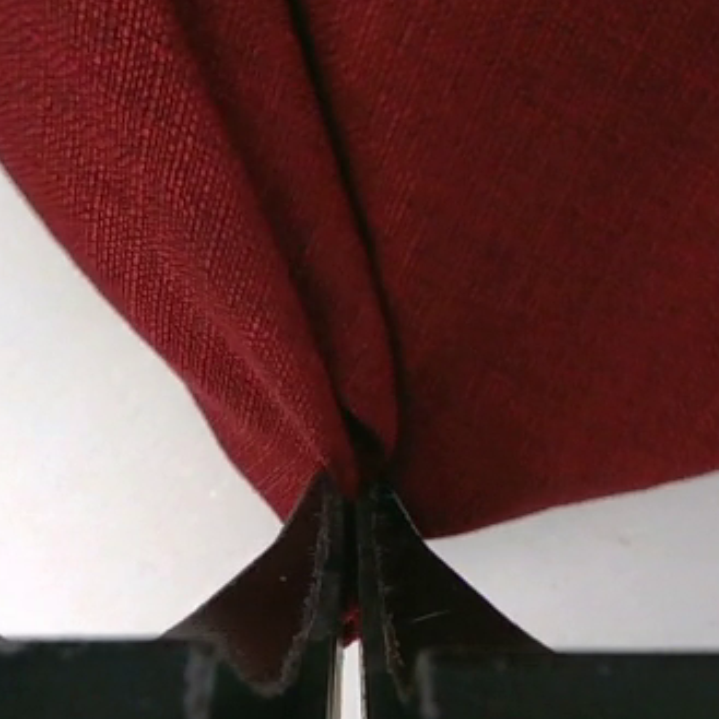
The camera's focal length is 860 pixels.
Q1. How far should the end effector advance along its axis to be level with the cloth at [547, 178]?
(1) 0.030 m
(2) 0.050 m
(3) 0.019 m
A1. 1

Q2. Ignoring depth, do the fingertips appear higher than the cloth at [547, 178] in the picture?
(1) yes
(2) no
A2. 2

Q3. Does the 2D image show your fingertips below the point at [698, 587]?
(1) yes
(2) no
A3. 2

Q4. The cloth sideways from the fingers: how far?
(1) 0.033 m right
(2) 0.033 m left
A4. 1

